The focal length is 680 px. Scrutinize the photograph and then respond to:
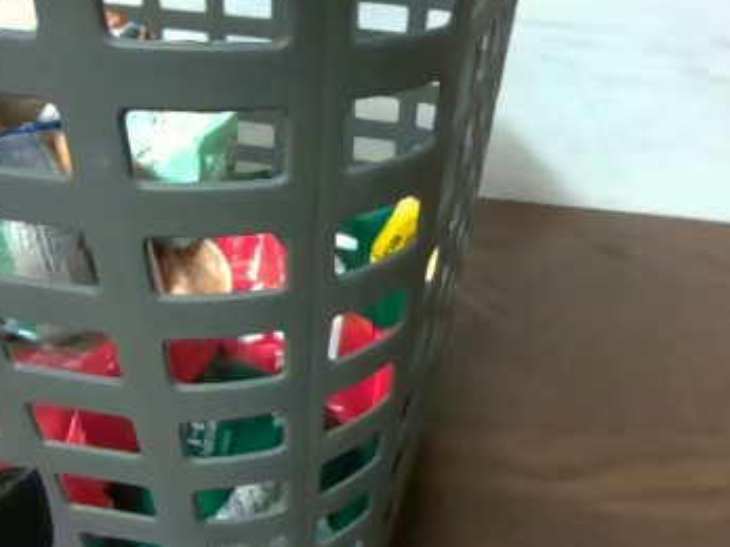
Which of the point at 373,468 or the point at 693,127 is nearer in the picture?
the point at 373,468

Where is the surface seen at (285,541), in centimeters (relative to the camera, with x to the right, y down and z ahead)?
(-2.1, 7.1, 18.3)

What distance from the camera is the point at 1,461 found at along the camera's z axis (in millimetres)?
165

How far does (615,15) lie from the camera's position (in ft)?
1.72

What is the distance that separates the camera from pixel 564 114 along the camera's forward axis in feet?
1.88

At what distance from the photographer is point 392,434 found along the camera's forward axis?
0.624 ft

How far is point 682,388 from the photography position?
386 mm

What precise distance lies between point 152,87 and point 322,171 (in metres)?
0.03

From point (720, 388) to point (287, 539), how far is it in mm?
309

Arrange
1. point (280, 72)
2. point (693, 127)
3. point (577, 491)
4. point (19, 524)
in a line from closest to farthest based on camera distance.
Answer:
point (19, 524)
point (280, 72)
point (577, 491)
point (693, 127)

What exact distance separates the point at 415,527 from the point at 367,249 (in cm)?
12.7

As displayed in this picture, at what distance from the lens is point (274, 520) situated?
0.570 feet

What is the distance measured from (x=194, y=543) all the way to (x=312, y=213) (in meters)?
0.10

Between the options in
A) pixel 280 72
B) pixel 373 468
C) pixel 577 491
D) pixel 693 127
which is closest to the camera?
pixel 280 72

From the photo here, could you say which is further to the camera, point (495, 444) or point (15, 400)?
point (495, 444)

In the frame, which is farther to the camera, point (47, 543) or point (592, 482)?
point (592, 482)

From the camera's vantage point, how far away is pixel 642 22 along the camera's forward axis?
52.1 cm

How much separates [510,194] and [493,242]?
0.320 feet

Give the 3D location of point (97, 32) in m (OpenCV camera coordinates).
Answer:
(-0.037, -0.034, 0.099)

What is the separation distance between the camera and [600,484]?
32.3 cm

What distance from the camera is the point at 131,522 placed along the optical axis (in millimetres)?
167

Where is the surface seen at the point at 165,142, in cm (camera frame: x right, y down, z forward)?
(-7.8, -5.2, 28.1)

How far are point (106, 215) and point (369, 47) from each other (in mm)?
51
